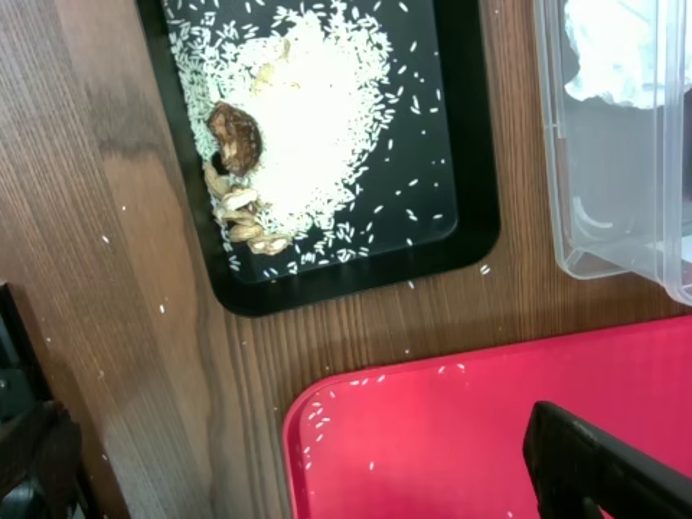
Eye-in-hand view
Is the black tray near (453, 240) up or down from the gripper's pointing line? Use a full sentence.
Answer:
In the gripper frame, the vertical direction toward the black tray near (453, 240) is down.
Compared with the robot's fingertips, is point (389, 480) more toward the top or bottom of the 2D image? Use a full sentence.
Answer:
Point (389, 480) is closer to the bottom edge than the robot's fingertips.
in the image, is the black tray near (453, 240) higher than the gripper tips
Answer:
Yes.
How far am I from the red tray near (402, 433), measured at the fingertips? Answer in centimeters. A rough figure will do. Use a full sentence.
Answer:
From the end effector fingertips to the red tray near (402, 433) it is 31 cm.
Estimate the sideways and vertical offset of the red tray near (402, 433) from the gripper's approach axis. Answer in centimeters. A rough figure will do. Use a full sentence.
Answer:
In gripper coordinates, pointing the fingers straight at the red tray near (402, 433) calls for a shift of 8 cm right and 22 cm down.
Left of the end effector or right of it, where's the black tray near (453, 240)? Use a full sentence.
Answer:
In this image, the black tray near (453, 240) sits on the gripper's right.
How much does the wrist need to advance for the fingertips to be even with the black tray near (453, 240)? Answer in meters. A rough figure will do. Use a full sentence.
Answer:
The forward offset of the black tray near (453, 240) from the gripper's fingertips along the approach axis is 0.24 m.
